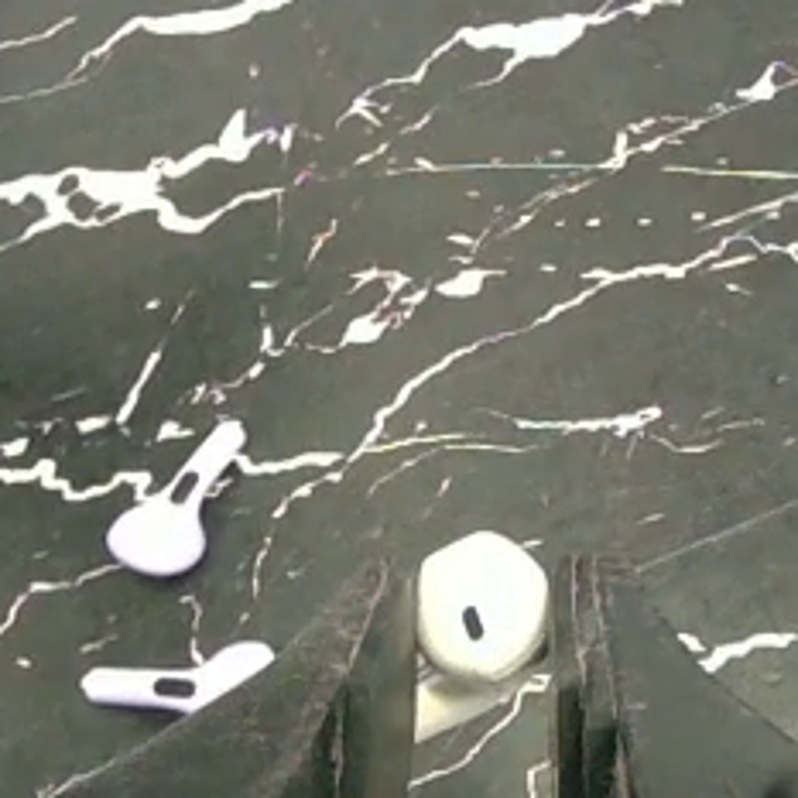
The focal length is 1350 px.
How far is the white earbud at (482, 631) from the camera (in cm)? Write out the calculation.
Real size ~ 1.7 cm
Opposite edges: (482, 532), (482, 686)
Size in the image = 686 - 532 = 154 px
Distance from the camera = focal length * real size / size in the image = 1350 * 1.7 / 154 = 14.9 cm
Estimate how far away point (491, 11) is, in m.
0.31
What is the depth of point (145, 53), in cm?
30.2
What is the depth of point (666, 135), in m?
0.29
